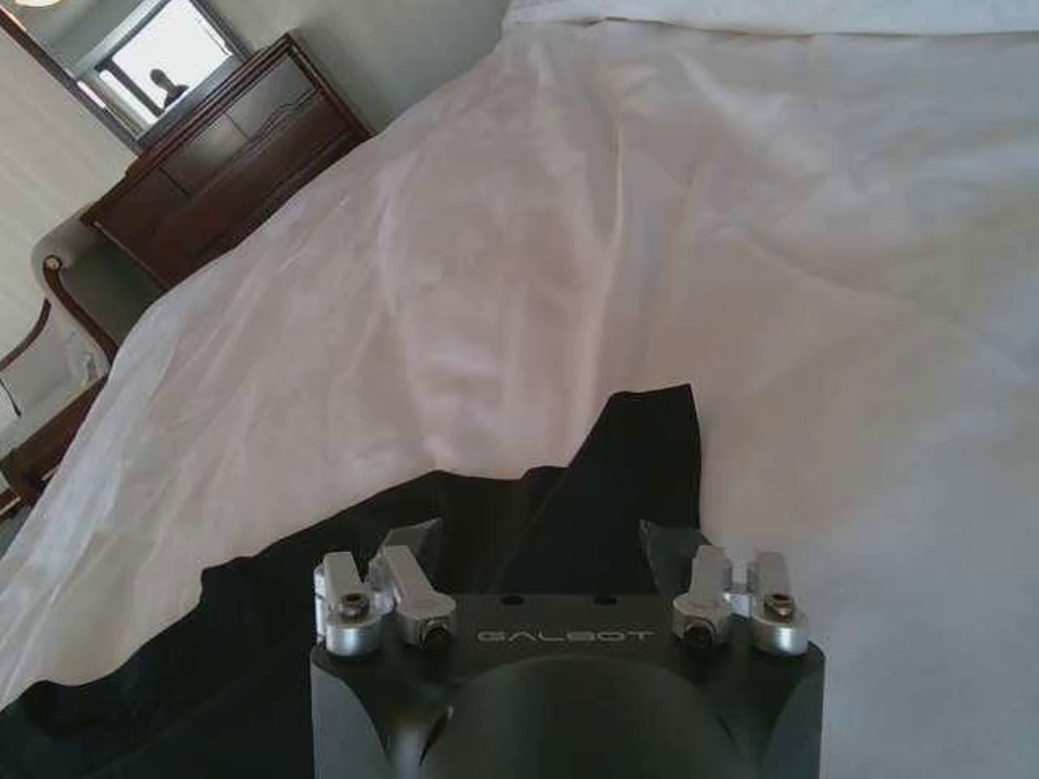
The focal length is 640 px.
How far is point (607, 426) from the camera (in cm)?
29.4
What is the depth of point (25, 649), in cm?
52.5
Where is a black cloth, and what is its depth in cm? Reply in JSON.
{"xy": [211, 701], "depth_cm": 34.8}
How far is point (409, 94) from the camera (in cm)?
306.2
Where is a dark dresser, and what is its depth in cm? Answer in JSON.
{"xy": [276, 122], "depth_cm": 259.6}
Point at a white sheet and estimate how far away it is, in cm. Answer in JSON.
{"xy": [788, 226], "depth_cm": 34.9}
